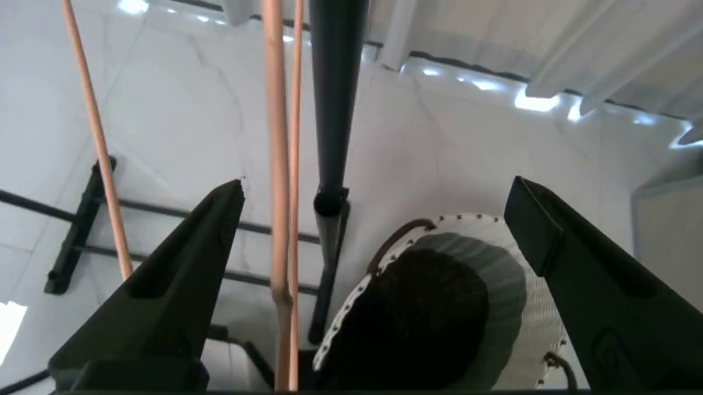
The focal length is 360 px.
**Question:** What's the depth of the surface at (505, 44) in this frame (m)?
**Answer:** 1.080 m.

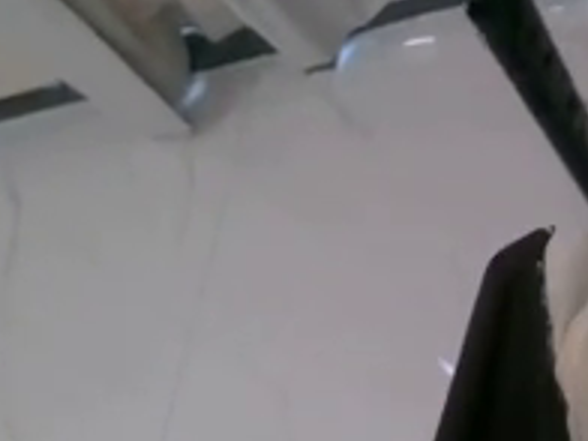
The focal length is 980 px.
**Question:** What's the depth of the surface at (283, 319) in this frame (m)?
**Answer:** 1.571 m.

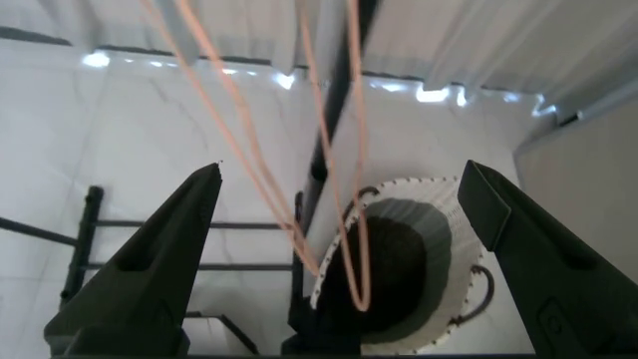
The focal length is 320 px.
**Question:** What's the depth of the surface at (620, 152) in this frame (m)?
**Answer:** 0.971 m.

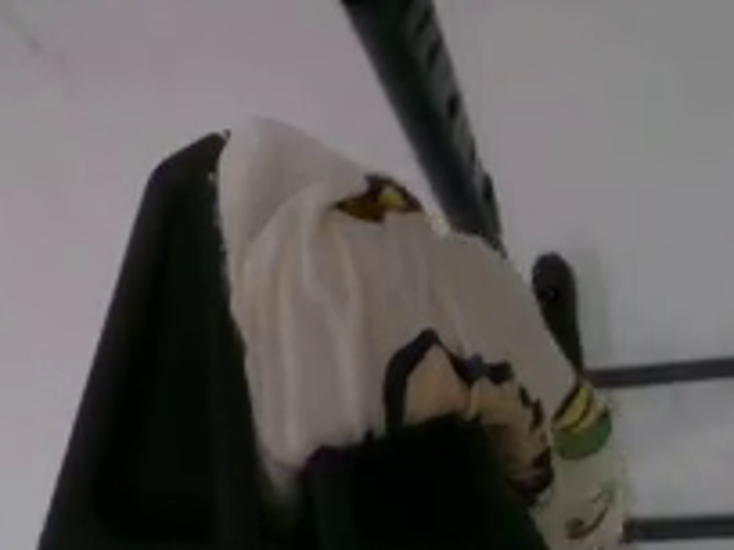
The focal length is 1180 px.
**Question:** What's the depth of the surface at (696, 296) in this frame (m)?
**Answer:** 1.187 m.

